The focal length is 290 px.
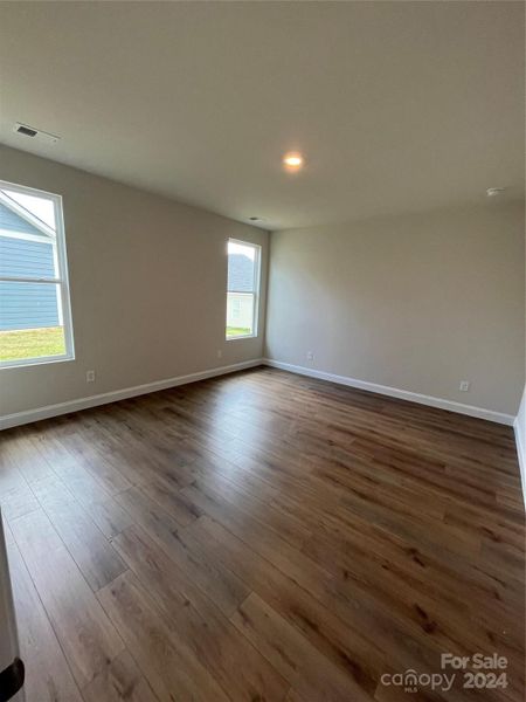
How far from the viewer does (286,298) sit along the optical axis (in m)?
5.21

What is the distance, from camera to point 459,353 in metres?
3.66

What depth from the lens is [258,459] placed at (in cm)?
251

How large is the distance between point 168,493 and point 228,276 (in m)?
3.44

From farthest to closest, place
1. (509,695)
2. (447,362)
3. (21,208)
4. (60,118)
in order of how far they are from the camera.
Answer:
(447,362) → (21,208) → (60,118) → (509,695)

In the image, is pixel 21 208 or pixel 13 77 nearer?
pixel 13 77

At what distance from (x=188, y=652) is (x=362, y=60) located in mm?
2701

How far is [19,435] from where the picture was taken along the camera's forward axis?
2682 millimetres

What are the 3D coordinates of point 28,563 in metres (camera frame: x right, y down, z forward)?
(-1.19, 1.08, 1.50)

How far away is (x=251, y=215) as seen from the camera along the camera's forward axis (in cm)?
429

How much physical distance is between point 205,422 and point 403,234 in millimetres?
3473

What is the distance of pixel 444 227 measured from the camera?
11.8ft

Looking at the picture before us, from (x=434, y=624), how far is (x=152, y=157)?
3601 millimetres

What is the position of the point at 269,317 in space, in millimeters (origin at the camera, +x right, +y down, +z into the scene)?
(121, -627, 5523)

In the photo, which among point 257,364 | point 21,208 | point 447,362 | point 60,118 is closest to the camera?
point 60,118

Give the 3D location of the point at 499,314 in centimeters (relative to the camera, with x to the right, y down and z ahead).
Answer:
(271, -42, 336)

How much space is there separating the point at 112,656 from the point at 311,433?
2.20 m

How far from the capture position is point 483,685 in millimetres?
1125

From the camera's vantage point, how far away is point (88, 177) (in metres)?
3.00

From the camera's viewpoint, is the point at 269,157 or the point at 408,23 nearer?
the point at 408,23

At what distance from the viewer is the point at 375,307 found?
424 centimetres

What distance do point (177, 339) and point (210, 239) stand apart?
1.55 meters

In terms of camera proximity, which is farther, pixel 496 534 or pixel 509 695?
pixel 496 534
